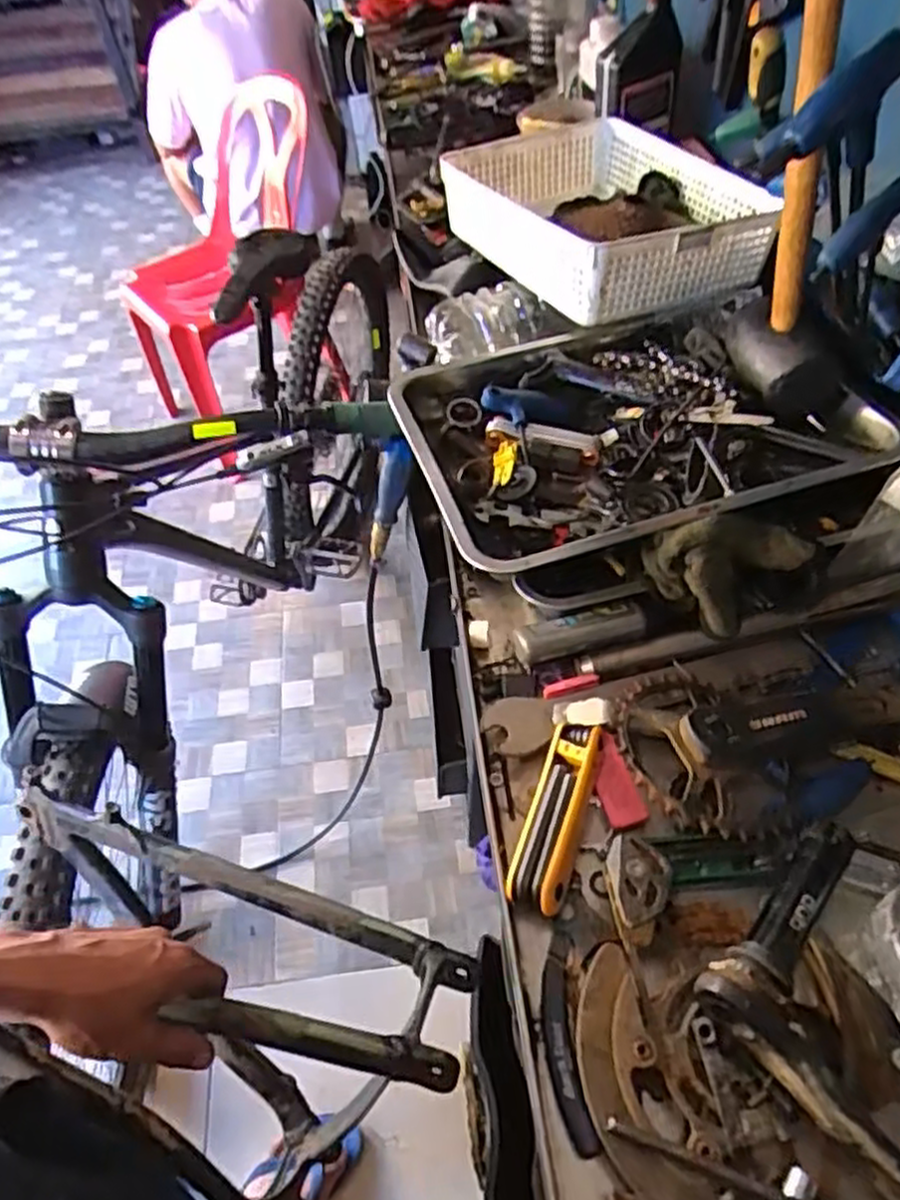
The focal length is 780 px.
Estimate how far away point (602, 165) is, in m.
0.821
